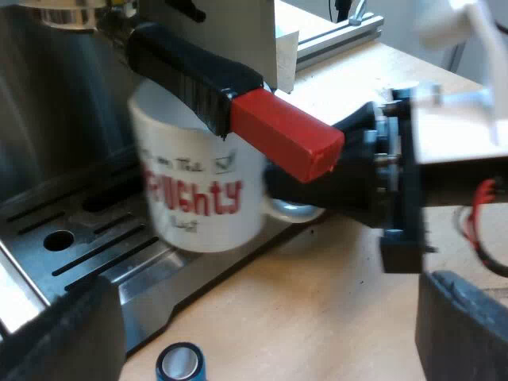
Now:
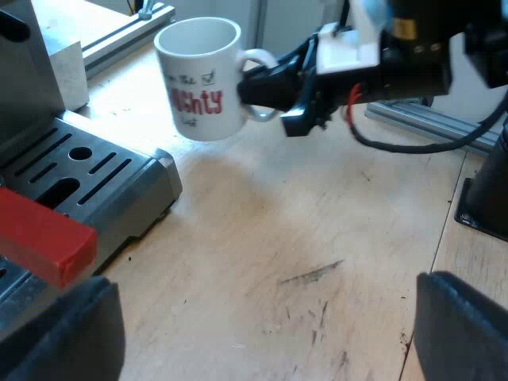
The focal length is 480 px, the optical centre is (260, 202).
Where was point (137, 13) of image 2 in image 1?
[347, 20]
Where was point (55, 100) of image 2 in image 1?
[271, 78]
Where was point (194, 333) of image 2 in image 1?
[369, 314]
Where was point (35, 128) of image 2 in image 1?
hidden
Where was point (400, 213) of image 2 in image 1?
out of view
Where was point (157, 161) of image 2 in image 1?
hidden
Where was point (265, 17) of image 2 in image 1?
[464, 48]
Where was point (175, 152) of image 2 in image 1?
hidden
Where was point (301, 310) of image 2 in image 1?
hidden
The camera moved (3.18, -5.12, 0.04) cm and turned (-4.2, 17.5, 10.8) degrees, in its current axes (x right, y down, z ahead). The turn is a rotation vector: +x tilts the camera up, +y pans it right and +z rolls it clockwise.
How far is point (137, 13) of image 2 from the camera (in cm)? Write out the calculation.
Same point in image 1: (347, 20)
Lens distortion: small
With the camera's turn undone = (347, 20) rotated by (4.2, -17.5, -10.8) degrees = (160, -22)
Disparity in y = -22 - 13 = -35 px
Pixels from centre = -22 - 202 = -224 px
Depth = (focal length * move down - pixels from centre * move ahead) / disparity = (480 * (-5.12) - (-224) * 0.04) / (-35) = (-2457.6 - (-8.96)) / (-35) = -2448.64 / (-35) = 70.0 cm
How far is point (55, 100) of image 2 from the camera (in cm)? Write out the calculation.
Same point in image 1: (271, 78)
Lens distortion: small
With the camera's turn undone = (271, 78) rotated by (4.2, -17.5, -10.8) degrees = (91, 47)
Disparity in y = 47 - 100 = -53 px
Pixels from centre = 47 - 202 = -155 px
Depth = (focal length * move down - pixels from centre * move ahead) / disparity = (480 * (-5.12) - (-155) * 0.04) / (-53) = (-2457.6 - (-6.2)) / (-53) = -2451.4 / (-53) = 46.3 cm
